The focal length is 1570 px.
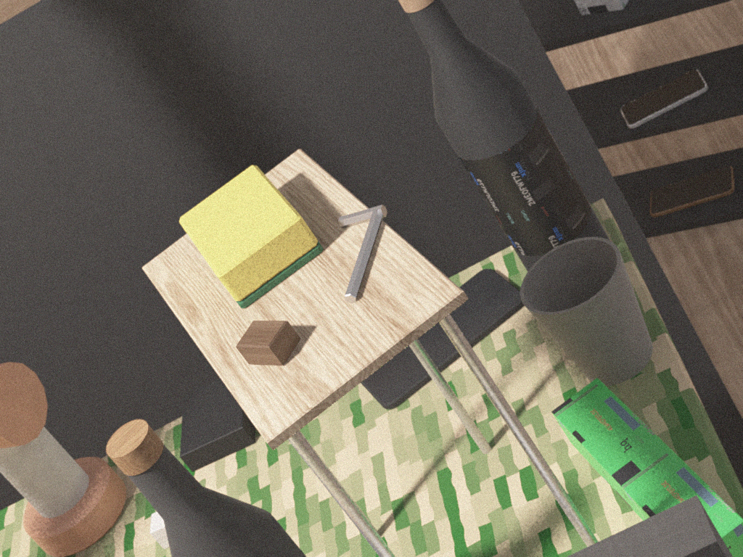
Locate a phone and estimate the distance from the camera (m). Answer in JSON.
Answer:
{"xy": [473, 322], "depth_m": 1.362}

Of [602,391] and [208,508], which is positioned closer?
[208,508]

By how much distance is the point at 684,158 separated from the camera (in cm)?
285.8

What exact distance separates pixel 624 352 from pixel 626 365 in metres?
0.014

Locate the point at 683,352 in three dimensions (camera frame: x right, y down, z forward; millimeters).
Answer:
(388, 92, 1948)

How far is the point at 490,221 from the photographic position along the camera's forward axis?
180.9 centimetres

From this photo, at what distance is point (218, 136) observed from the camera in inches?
67.24

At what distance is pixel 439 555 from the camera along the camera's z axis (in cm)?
118.4

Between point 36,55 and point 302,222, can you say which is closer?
point 302,222

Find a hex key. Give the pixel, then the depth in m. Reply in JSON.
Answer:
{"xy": [366, 245], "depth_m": 0.958}

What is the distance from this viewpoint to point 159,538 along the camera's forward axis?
1350 millimetres

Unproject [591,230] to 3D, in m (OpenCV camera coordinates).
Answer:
(0.187, -0.041, 1.333)

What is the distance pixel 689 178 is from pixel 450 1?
1.232m

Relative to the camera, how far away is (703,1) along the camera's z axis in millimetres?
2371

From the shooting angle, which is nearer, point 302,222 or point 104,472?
point 302,222

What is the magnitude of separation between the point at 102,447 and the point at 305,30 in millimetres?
602

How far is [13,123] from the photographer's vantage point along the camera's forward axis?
5.482ft

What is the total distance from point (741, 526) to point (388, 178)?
827mm

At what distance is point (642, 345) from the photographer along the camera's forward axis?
47.83 inches
